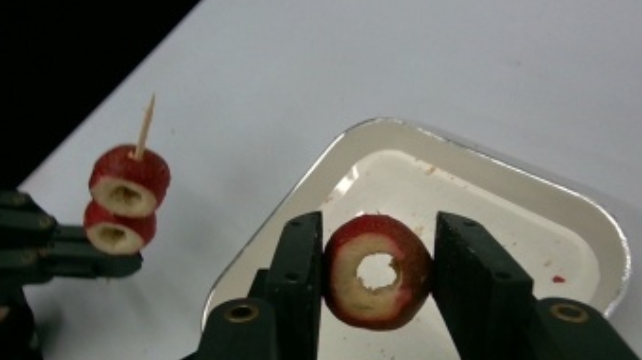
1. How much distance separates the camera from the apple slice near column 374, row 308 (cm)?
It's about 8.2cm away.
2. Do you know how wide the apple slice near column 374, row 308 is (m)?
The apple slice near column 374, row 308: about 0.021m.
